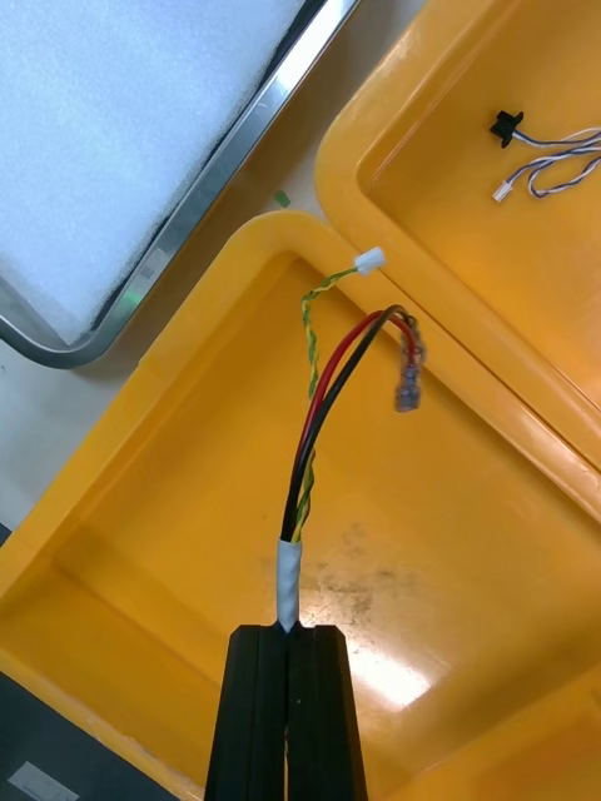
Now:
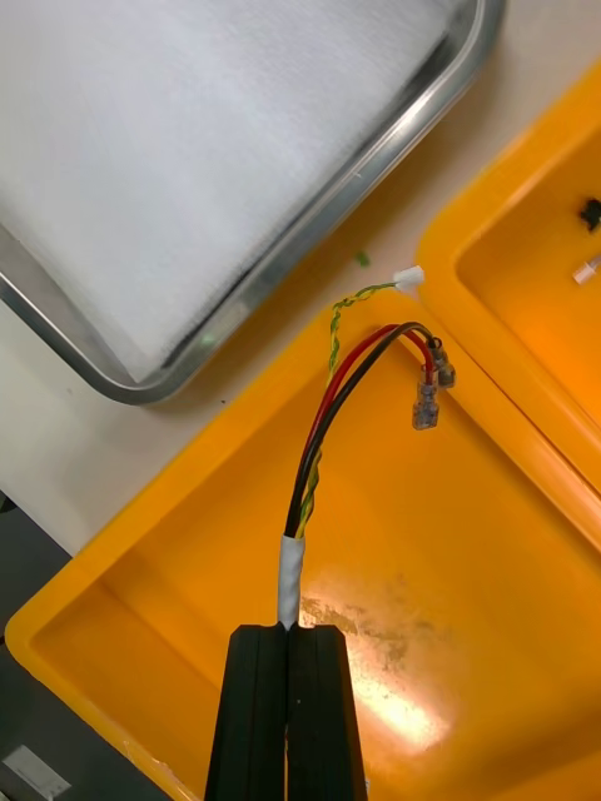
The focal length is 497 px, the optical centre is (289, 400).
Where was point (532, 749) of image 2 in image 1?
[505, 688]
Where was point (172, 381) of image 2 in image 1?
[98, 339]
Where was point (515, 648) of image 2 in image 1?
[478, 588]
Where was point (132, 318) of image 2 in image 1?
[55, 282]
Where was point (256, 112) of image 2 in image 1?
[156, 50]
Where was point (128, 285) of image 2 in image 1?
[48, 247]
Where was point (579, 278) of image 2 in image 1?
[498, 197]
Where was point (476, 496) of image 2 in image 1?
[422, 434]
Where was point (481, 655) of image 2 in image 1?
[445, 599]
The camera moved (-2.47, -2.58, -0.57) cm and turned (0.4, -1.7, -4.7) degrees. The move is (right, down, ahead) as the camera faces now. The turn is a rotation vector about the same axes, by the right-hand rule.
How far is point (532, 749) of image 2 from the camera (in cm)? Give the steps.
Match in image 1: (505, 688)
Lens distortion: small
Corrected for the turn = (505, 688) rotated by (-0.4, 1.7, 4.7) degrees = (499, 714)
Disparity in y = 714 - 749 = -35 px
Pixels from centre = 714 - 400 = 314 px
Depth = (focal length * move down - pixels from centre * move ahead) / disparity = (497 * (-2.58) - 314 * (-0.57)) / (-35) = (-1282.26 - (-178.98)) / (-35) = -1103.28 / (-35) = 31.5 cm
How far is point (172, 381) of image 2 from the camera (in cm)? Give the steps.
Match in image 1: (98, 339)
Lens distortion: small
Corrected for the turn = (98, 339) rotated by (-0.4, 1.7, 4.7) degrees = (120, 328)
Disparity in y = 328 - 381 = -53 px
Pixels from centre = 328 - 400 = -72 px
Depth = (focal length * move down - pixels from centre * move ahead) / disparity = (497 * (-2.58) - (-72) * (-0.57)) / (-53) = (-1282.26 - 41.04) / (-53) = -1323.3 / (-53) = 25.0 cm
